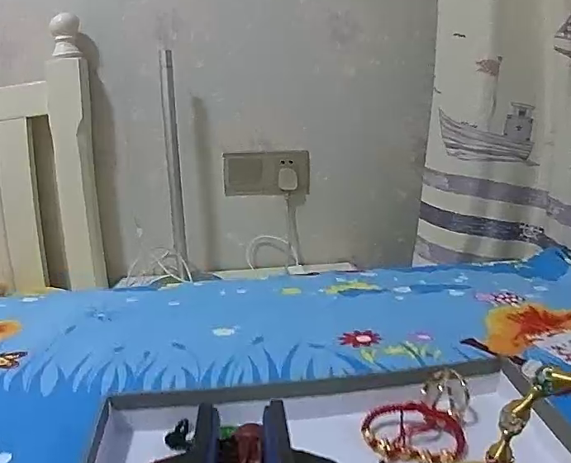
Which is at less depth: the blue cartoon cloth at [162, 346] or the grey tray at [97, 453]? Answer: The nearer one is the grey tray.
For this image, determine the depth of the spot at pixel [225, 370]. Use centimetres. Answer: About 40.4 centimetres from the camera.
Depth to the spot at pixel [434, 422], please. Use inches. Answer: Approximately 12.2 inches.
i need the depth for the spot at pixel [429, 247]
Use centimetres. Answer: Maybe 84.5 centimetres.
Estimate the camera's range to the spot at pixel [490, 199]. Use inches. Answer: Looks like 30.4 inches.
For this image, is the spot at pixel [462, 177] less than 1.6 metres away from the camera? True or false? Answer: true
